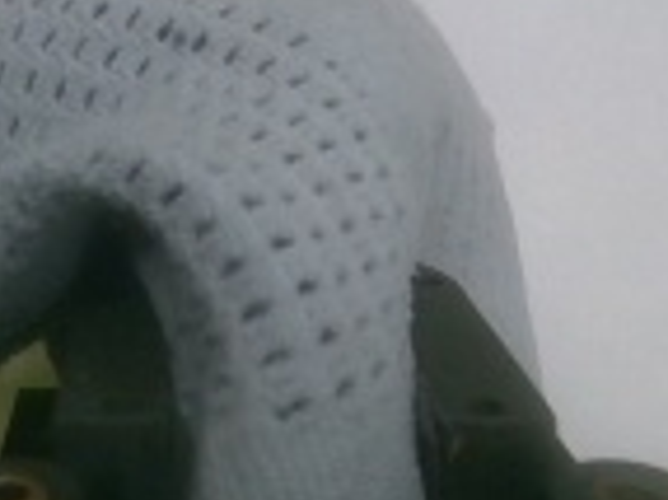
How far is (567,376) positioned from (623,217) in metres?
0.070

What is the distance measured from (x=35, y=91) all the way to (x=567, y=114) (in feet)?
1.100

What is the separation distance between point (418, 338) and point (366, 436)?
0.57 inches

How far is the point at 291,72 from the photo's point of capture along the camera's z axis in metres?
0.093

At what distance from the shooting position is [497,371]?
3.55 inches

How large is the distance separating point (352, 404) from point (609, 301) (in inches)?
12.17

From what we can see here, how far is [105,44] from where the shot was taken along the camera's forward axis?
9.2 cm

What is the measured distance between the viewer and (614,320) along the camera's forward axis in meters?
0.374

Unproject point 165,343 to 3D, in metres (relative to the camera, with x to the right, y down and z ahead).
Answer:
(-0.015, 0.008, 0.088)

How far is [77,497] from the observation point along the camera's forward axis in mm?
70

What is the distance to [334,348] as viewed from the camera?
8.3 cm

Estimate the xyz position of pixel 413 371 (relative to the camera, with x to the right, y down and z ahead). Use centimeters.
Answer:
(0.6, 1.1, 8.9)

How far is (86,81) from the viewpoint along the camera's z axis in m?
0.091

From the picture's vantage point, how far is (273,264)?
0.273ft

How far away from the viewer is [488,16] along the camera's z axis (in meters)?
0.411

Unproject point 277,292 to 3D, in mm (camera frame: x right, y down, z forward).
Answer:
(-5, 3, 83)
